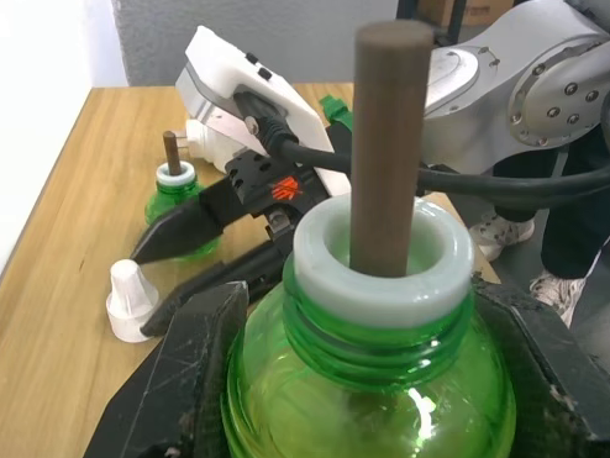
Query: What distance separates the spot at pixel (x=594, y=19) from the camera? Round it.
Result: About 21 centimetres from the camera.
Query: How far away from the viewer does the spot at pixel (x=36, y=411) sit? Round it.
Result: 21 centimetres.
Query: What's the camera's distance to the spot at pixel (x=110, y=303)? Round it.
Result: About 24 centimetres.
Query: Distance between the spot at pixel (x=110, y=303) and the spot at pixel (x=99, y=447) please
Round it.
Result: About 20 centimetres apart.
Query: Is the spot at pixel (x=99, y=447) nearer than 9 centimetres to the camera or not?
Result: Yes
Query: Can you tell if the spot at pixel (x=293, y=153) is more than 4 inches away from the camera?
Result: Yes
